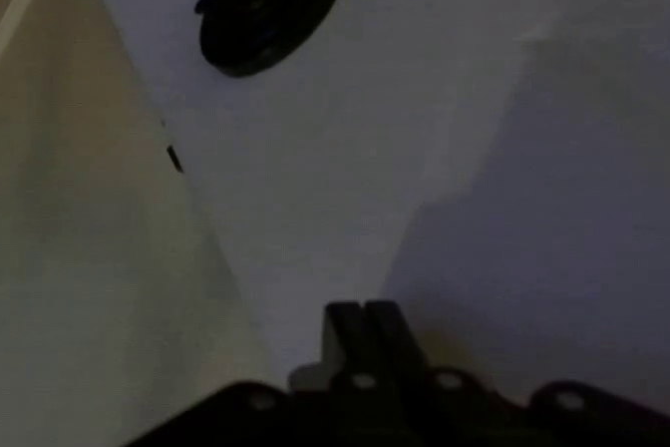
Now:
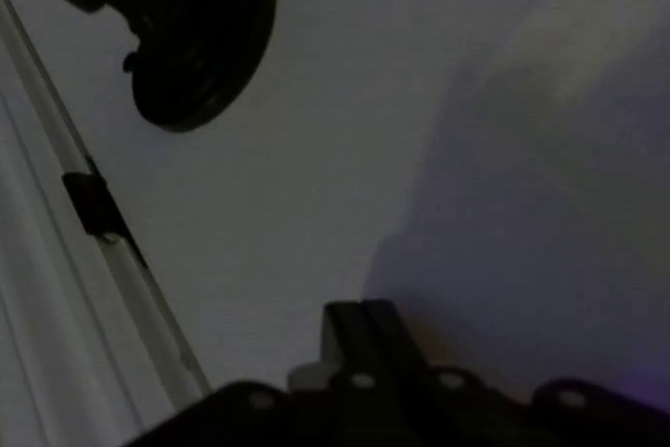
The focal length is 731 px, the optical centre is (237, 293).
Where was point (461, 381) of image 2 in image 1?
on the gripper
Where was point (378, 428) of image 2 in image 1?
on the gripper
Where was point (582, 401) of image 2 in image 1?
on the gripper
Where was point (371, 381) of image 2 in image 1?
on the gripper
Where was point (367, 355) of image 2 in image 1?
on the gripper
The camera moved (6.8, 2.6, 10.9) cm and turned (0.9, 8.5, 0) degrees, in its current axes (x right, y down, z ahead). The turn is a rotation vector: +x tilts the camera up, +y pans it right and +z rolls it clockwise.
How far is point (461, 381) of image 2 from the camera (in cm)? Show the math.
In image 1: it moves with the camera, so can't triangulate
Estimated depth ≈ 12.8 cm
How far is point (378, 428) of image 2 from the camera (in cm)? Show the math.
In image 1: it moves with the camera, so can't triangulate
Estimated depth ≈ 10.6 cm
